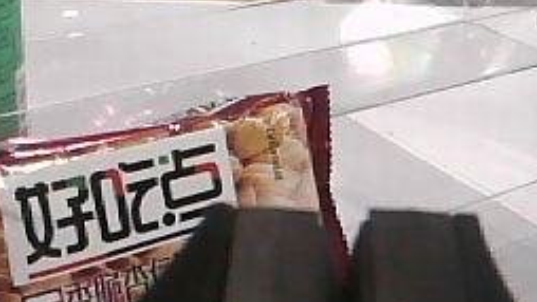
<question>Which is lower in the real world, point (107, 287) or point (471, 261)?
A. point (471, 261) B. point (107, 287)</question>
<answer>B</answer>
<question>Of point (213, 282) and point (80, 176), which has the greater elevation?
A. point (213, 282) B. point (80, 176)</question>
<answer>A</answer>
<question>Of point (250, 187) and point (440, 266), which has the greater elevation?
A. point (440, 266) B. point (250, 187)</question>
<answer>A</answer>
